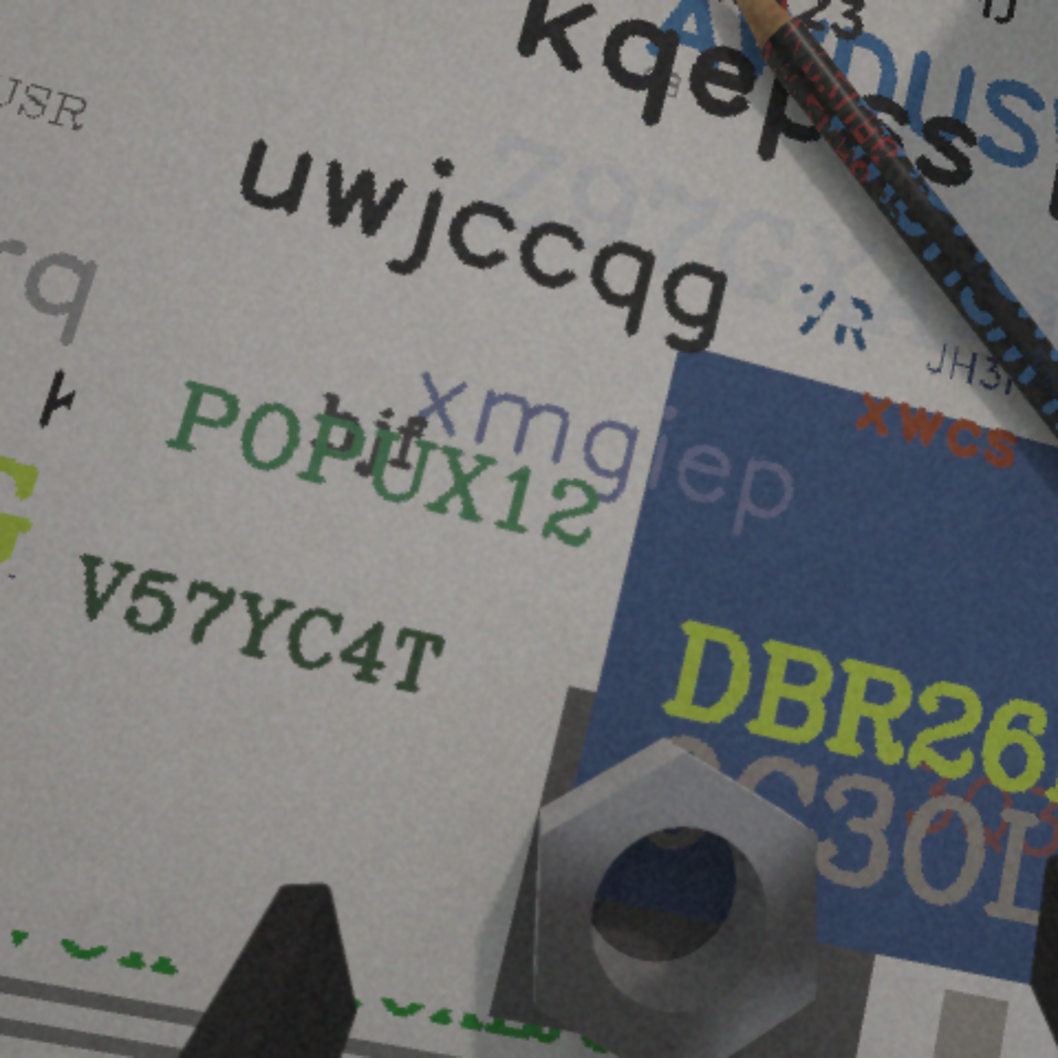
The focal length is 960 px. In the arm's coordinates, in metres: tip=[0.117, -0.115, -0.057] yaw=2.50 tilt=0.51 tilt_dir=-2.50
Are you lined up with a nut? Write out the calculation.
Nut: pixel (697, 984)
Spot straight below the gripper: (651, 863)
Gap right in the picture ~ 0.005 m
Gap up in the picture ~ -0.015 m
Picture right, in the arm's axes = (cos(yaw), sin(yaw)) = (cos(2.50), sin(2.50)) = (-0.801, 0.598)
Picture up, in the arm's axes = (-sin(yaw), cos(yaw)) = (-0.598, -0.801)
Move = gap right * picture right + gap up * picture up = 0.005 * (-0.801, 0.598) + (-0.015) * (-0.598, -0.801) = (0.005, 0.015) m
Goal = tip + move = (0.117, -0.115) + (0.005, 0.015) = (0.122, -0.100) m
Length of the move = sqrt(0.005**2 + 0.015**2) = 0.016 m
Lined up (within 0.02 m)? 0.016 < 0.02, so yes
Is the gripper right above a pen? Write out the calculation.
Pen: pixel (951, 256)
Spot straight below the gripper: (651, 863)
Gap right in the picture ~ 0.054 m
Gap up in the picture ~ 0.096 m
Picture right, in the arm's axes = (cos(yaw), sin(yaw)) = (cos(2.50), sin(2.50)) = (-0.801, 0.598)
Picture up, in the arm's axes = (-sin(yaw), cos(yaw)) = (-0.598, -0.801)
Move = gap right * picture right + gap up * picture up = 0.054 * (-0.801, 0.598) + 0.096 * (-0.598, -0.801) = (-0.101, -0.045) m
Goal = tip + move = (0.117, -0.115) + (-0.101, -0.045) = (0.016, -0.160) m
Length of the move = sqrt((-0.101)**2 + (-0.045)**2) = 0.111 m
Lined up (within 0.02 m)? 0.111 >= 0.02, so no
